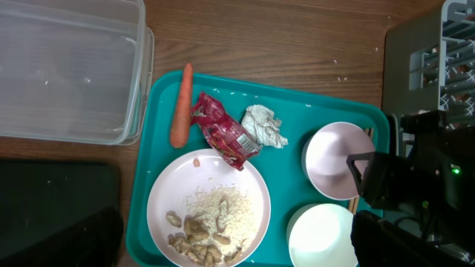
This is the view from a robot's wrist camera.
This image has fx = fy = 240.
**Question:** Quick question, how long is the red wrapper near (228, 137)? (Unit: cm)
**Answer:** 11.5 centimeters

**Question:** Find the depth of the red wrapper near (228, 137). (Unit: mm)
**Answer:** 375 millimeters

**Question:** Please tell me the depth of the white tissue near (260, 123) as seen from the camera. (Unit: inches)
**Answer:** 14.3 inches

